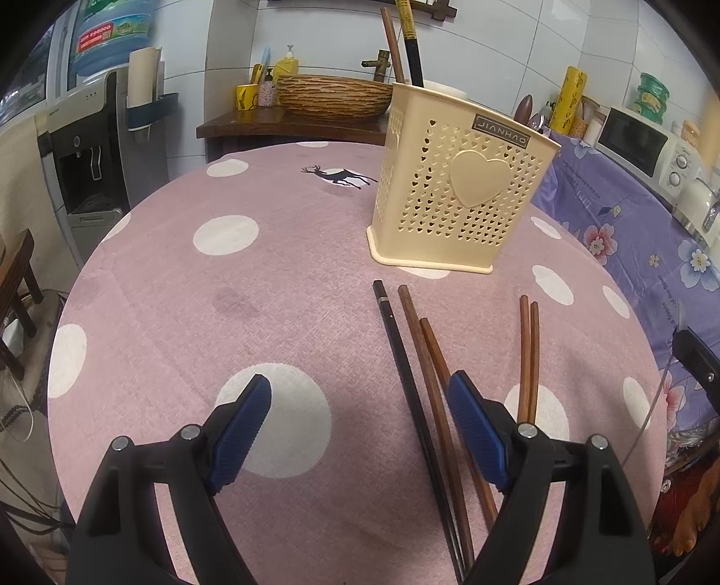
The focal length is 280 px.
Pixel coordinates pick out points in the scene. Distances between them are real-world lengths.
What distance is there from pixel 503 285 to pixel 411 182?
150mm

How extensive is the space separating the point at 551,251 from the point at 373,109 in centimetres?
65.1

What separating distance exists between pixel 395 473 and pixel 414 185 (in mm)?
193

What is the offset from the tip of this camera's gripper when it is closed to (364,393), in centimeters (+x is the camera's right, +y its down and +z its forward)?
(0.2, 2.0, 3.0)

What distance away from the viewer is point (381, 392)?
0.16m

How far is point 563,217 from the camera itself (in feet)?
2.53

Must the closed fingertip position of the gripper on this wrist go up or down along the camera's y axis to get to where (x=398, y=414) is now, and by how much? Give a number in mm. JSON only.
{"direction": "down", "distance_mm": 32}

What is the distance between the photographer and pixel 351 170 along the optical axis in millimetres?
400

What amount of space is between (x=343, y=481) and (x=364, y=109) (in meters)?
0.84

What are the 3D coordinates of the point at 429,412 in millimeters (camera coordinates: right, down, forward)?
(43, 68, 158)

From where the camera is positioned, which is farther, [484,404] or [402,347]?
[402,347]

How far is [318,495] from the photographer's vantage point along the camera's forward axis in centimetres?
11.5

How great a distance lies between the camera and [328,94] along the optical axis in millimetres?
592

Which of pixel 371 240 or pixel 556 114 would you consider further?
pixel 556 114

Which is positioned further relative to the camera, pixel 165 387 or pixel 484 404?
pixel 165 387

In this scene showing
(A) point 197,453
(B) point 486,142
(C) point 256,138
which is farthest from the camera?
(C) point 256,138

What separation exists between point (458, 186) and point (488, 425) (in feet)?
0.59

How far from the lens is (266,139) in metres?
0.68

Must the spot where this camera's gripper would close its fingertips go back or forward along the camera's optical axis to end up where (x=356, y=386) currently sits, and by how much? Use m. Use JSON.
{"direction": "forward", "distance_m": 0.032}

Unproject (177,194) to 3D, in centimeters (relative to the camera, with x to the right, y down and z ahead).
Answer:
(-24.6, -14.5, 29.2)

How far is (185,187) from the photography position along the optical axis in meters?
0.30

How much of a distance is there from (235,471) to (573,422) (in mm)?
235

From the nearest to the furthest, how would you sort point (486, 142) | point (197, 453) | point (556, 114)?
point (197, 453), point (486, 142), point (556, 114)

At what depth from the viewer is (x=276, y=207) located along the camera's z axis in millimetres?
289

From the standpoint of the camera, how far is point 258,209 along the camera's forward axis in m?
0.28

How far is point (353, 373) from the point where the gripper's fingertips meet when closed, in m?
0.04

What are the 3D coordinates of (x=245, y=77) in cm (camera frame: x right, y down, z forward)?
(-45.6, -89.1, 74.8)
